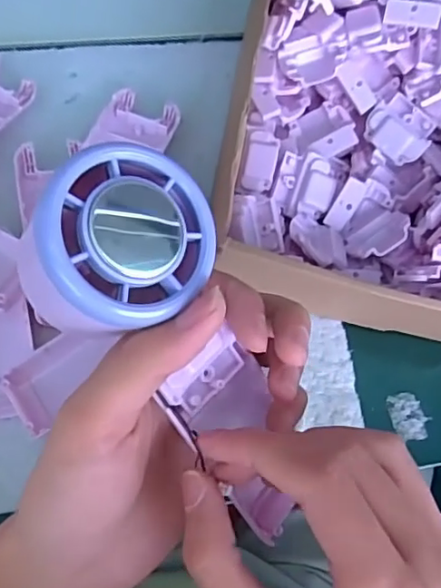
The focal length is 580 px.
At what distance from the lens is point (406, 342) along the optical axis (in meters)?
0.376

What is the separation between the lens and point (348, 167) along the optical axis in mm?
365

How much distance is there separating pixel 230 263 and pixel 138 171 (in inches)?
4.30

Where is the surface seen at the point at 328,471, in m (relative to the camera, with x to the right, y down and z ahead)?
(0.033, 0.055, 0.173)

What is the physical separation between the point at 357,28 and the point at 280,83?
0.166ft

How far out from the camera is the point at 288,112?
14.42 inches

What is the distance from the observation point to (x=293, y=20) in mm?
359

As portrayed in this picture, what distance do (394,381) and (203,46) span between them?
0.810ft

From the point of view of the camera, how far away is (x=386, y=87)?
37.2cm

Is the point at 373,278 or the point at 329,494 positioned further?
the point at 373,278

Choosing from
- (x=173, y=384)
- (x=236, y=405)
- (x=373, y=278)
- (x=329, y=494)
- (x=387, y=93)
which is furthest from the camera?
(x=387, y=93)

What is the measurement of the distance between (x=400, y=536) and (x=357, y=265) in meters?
0.201

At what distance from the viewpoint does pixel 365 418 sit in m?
0.353

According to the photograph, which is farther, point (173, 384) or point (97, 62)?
point (97, 62)

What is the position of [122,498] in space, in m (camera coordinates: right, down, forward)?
(-0.035, 0.073, 0.199)

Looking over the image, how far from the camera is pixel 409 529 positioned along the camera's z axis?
0.176 meters

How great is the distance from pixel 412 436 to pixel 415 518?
0.185m

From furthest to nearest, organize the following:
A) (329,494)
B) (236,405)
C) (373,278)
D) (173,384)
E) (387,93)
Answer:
(387,93), (373,278), (236,405), (173,384), (329,494)

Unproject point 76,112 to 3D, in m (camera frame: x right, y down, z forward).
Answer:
(-0.088, -0.108, 0.372)

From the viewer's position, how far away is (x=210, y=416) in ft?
0.762

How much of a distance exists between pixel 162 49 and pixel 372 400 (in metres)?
0.260

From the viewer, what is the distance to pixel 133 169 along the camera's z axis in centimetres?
18.6
